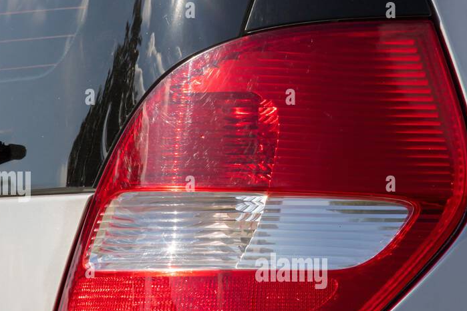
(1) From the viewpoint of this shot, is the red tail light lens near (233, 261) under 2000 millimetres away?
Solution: yes
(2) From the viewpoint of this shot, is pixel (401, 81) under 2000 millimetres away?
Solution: yes
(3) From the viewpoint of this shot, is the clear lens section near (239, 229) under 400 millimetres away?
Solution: no
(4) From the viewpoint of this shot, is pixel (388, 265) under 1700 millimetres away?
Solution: yes
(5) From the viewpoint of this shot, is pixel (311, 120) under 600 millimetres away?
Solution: no
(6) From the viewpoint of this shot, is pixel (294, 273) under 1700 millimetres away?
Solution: yes
